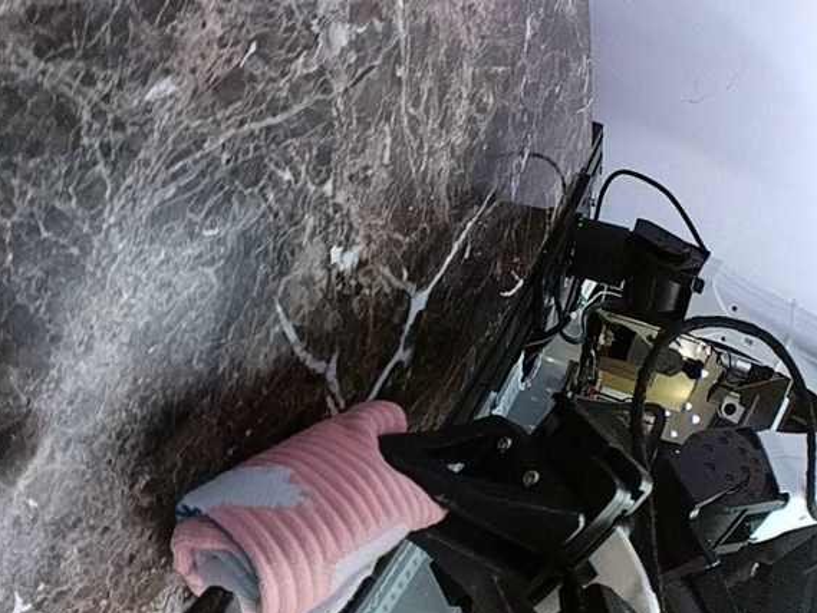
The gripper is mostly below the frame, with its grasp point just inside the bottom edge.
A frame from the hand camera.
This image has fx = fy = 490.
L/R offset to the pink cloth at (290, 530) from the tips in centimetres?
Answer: The left/right displacement of the pink cloth relative to the tool tip is 1.7 cm left.
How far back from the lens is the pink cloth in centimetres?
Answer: The pink cloth lies at roughly 11.9 cm from the camera.
